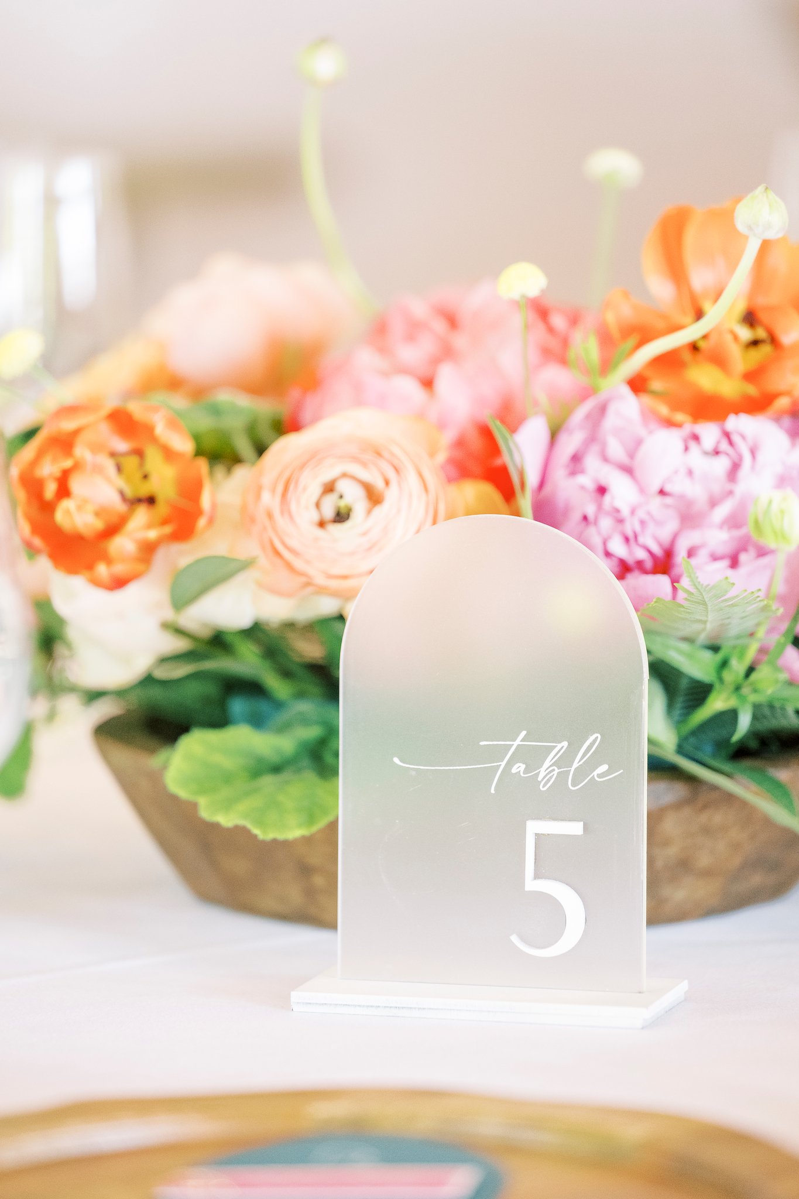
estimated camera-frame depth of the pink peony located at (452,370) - 78.3 centimeters.
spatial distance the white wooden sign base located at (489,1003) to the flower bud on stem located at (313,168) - 38.5 centimeters.
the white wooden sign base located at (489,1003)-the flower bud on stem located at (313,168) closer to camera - The white wooden sign base.
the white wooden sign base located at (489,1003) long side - 12.3 centimeters.
